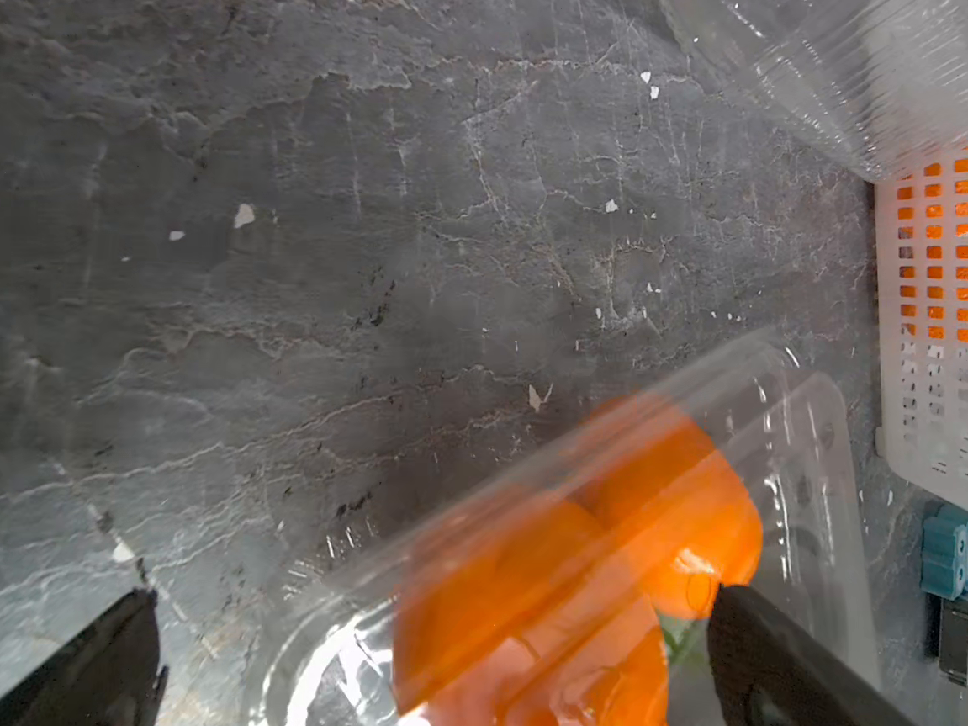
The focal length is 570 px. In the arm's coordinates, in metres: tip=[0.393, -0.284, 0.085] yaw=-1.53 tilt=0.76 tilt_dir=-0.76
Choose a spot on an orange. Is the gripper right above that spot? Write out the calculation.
Orange: pixel (545, 697)
Going straight down, the gripper lands at: (297, 523)
Offset right in the image: about 0.029 m
Offset up in the image: about -0.022 m
Image right, in the arm's axes = (cos(yaw), sin(yaw)) = (cos(-1.53), sin(-1.53)) = (0.041, -0.999)
Image up, in the arm's axes = (-sin(yaw), cos(yaw)) = (0.999, 0.041)
Move = offset right * image right + offset up * image up = 0.029 * (0.041, -0.999) + (-0.022) * (0.999, 0.041) = (-0.021, -0.030) m
Goal = tip + move = (0.393, -0.284) + (-0.021, -0.030) = (0.372, -0.314) m
Distance to move = sqrt((-0.021)^2 + (-0.030)^2) = 0.037 m
Lined up (within 0.02 m)? 0.037 >= 0.02, so no
